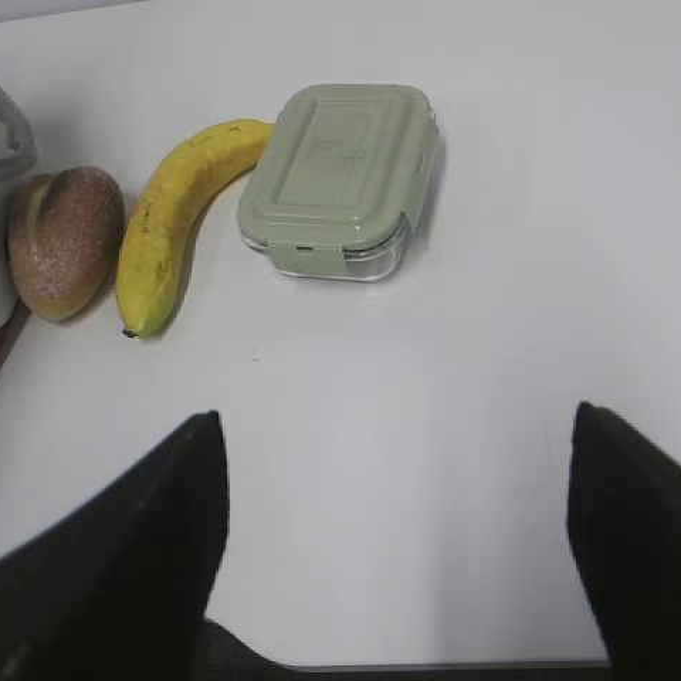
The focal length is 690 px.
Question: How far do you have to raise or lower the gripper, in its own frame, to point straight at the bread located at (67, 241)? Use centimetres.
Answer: 6.5 down

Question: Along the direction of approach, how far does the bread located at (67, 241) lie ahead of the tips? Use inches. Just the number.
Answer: 12.5

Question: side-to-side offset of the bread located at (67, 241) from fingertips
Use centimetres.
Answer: 19.7 to the left

